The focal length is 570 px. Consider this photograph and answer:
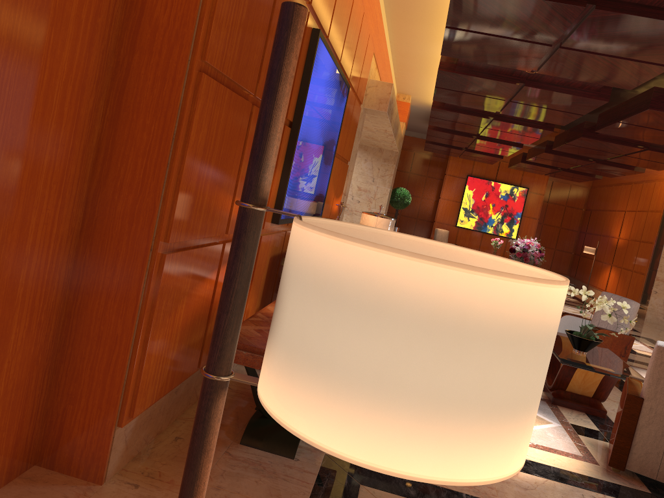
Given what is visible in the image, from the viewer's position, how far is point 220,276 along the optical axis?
333 centimetres

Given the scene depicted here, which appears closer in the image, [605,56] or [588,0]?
[588,0]

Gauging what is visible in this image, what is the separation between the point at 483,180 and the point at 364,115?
1084 centimetres

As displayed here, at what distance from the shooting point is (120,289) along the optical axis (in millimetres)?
2459

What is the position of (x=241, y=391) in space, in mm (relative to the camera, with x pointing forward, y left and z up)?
(3893, 613, -1124)

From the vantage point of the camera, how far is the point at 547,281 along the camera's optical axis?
1.69 feet

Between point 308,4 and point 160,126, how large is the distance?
2013mm

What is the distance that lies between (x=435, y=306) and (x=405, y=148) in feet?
69.5

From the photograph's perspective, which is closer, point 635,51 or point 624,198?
point 635,51

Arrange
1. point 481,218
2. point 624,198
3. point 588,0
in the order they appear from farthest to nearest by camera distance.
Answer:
point 481,218, point 624,198, point 588,0

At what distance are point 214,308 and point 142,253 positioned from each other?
100 centimetres

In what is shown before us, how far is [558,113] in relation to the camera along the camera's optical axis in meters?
8.52

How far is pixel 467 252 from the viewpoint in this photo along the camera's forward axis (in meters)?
0.76

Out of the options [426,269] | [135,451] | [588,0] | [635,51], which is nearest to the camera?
[426,269]

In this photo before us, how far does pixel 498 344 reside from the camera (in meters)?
0.50

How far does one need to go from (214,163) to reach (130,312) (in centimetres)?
82

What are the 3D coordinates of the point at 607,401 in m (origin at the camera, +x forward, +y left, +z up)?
(5.73, -2.75, -1.75)

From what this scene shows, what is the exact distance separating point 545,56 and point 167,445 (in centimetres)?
523

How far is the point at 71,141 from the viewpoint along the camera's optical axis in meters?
2.28

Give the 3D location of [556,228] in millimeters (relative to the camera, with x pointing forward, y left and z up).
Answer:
(20605, -8058, -92)

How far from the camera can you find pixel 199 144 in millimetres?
2591

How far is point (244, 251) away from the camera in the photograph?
2.07 ft

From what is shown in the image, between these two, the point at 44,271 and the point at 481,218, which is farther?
the point at 481,218
